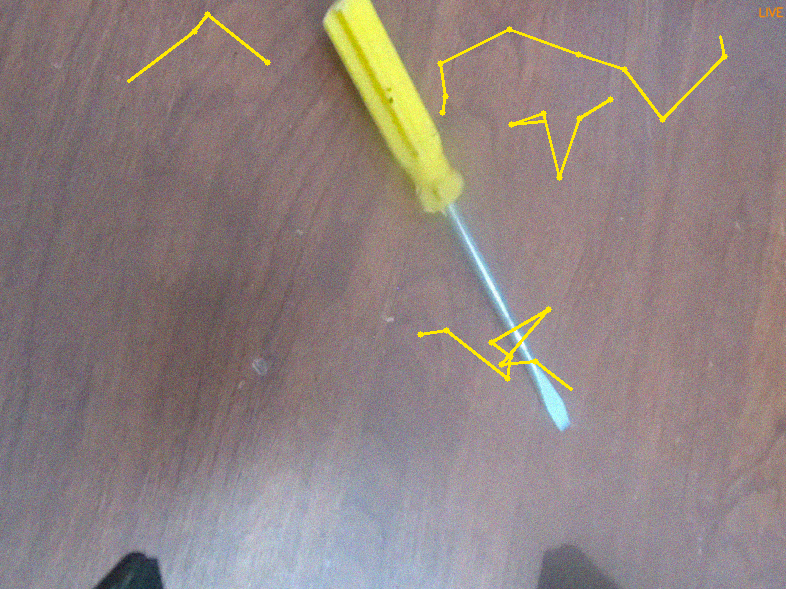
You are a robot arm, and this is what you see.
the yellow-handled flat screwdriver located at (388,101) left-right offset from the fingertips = 10 millimetres right.
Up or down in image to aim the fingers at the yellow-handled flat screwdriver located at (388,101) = Up.
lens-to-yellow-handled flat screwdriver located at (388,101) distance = 165 millimetres.
